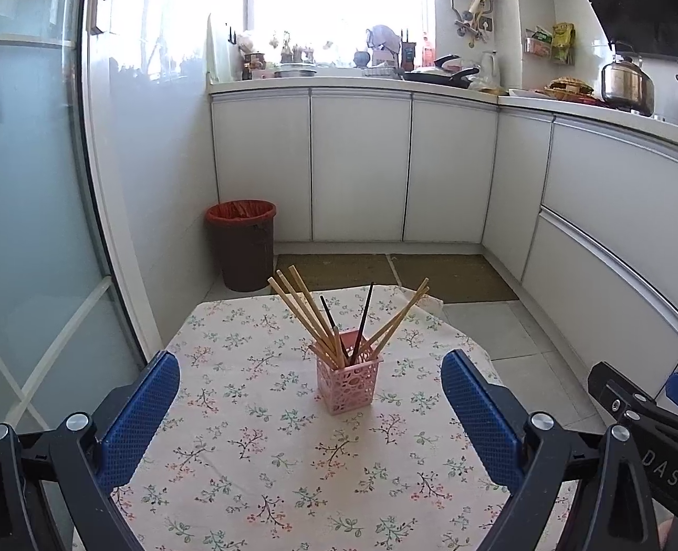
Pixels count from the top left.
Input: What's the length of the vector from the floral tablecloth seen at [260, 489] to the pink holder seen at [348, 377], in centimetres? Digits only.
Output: 19.3
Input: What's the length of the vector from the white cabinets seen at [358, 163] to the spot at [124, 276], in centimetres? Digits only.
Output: 102.4
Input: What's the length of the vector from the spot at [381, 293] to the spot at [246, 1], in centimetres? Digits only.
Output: 184.1
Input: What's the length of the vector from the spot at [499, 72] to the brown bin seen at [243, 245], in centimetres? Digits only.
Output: 168.5
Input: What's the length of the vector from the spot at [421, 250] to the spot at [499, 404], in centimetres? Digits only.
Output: 145.3
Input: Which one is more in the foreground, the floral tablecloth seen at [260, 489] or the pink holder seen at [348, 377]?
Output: floral tablecloth
